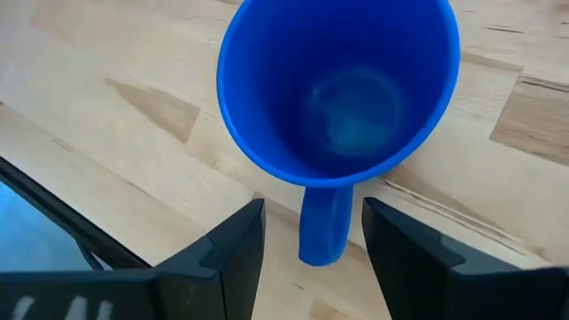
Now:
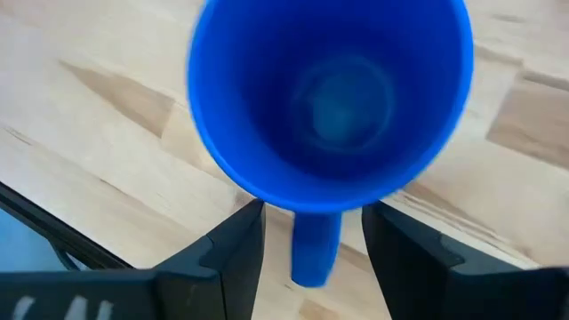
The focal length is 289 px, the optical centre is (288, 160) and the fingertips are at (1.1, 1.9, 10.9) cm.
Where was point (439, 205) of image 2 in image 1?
[448, 205]
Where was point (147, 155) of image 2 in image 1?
[173, 159]
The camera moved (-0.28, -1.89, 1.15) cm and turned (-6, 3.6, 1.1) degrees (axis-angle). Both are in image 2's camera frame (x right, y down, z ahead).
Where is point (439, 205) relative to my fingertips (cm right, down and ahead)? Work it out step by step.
Match in image 1: (448, 205)
Lens distortion: small
With the camera's turn undone = (448, 205) rotated by (6, -3.6, -1.1) degrees = (424, 171)
Parallax in y = 171 - 205 = -34 px
Pixels from centre = 171 - 160 = 11 px
Depth = (focal length × move down - pixels from centre × move ahead) / parallax = (289 × (-1.89) - 11 × 1.15) / (-34) = (-546.21 - 12.65) / (-34) = -558.86 / (-34) = 16.4 cm
Right of the camera = (x - centre x) × depth / focal length = (439 - 288) × 16.4 / 289 = 8.6 cm
Down from the camera = (y - centre y) × depth / focal length = (205 - 160) × 16.4 / 289 = 2.6 cm
Offset = (right, down, depth) - fingertips = (8.6, 2.6, 16.4) - (1.1, 1.9, 10.9) = (7.5, 0.7, 5.5) cm
If I closed now, would that point be between the fingertips? no
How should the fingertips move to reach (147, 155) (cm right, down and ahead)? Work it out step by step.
Match in image 1: (173, 159)
Lens distortion: small
With the camera's turn undone = (173, 159) rotated by (6, -3.6, -1.1) degrees = (150, 131)
Parallax in y = 131 - 155 = -24 px
Pixels from centre = 131 - 160 = -29 px
Depth = (focal length × move down - pixels from centre × move ahead) / parallax = (289 × (-1.89) - (-29) × 1.15) / (-24) = (-546.21 - (-33.35)) / (-24) = -512.86 / (-24) = 21.4 cm
Right of the camera ≈ -10.6 cm
Down from the camera ≈ -0.4 cm
Offset = (right, down, depth) - fingertips = (-10.6, -0.4, 21.4) - (1.1, 1.9, 10.9) = (-11.7, -2.3, 10.5) cm
If I closed now, would that point be between the fingertips? no
